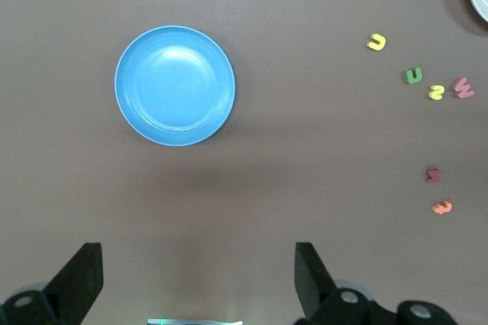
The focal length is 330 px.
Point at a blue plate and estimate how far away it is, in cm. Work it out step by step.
Location: (173, 76)
Endpoints: (115, 85), (235, 85)
Span in the image = 235 - 115 = 120 px
Actual span ≈ 19.7 cm
Depth = focal length * actual span / span in the image = 330 * 19.7 / 120 = 54.2 cm
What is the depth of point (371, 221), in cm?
60.8
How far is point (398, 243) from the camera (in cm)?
61.7
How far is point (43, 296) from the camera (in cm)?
10.7
